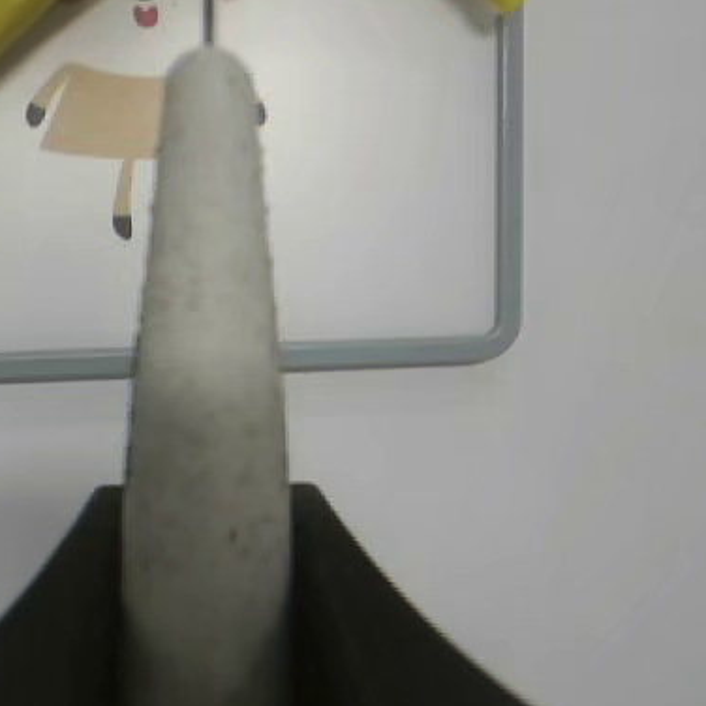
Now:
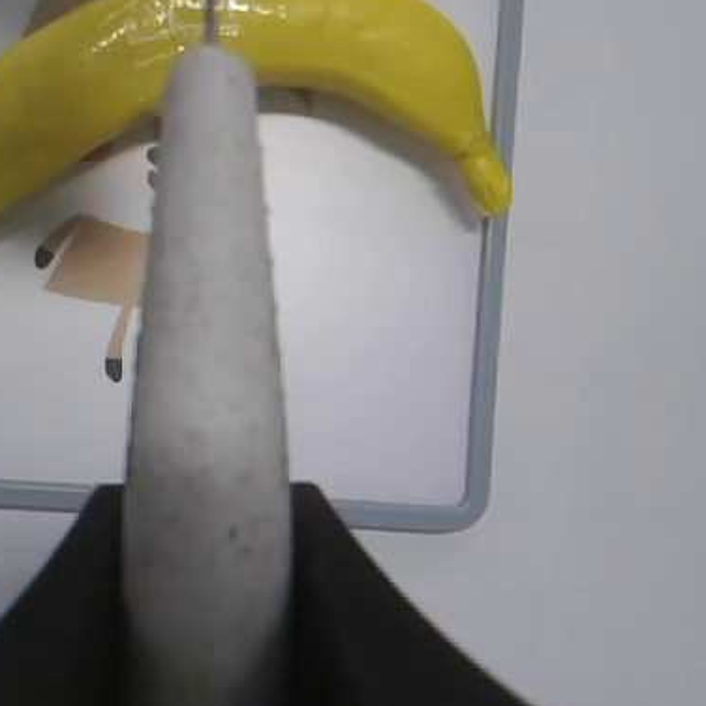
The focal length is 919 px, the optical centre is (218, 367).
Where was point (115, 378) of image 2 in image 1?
[124, 236]
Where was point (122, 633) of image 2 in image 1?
on the gripper
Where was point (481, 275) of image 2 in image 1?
[498, 83]
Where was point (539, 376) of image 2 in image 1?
[567, 187]
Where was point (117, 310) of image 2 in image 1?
[118, 165]
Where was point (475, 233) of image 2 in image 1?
[489, 37]
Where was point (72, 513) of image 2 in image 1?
[98, 378]
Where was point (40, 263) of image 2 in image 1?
[32, 121]
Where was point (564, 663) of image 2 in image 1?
[609, 477]
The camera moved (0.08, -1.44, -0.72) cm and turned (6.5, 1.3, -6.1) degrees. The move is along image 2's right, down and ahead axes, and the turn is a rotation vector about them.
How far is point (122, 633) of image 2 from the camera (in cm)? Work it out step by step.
Same point in image 1: it moves with the camera, so can't triangulate
Estimated depth ≈ 9.5 cm
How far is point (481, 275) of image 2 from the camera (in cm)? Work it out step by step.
Same point in image 1: (498, 83)
Lens distortion: small
Without the rotation = (498, 83) rotated by (-6.5, -1.3, 6.1) degrees = (491, 224)
Parallax in y = 224 - 275 = -51 px
Pixels from centre = 224 - 367 = -143 px
Depth = (focal length · move down - pixels from centre · move ahead) / parallax = (919 · (-1.44) - (-143) · (-0.72)) / (-51) = (-1323.36 - 102.96) / (-51) = -1426.32 / (-51) = 28.0 cm
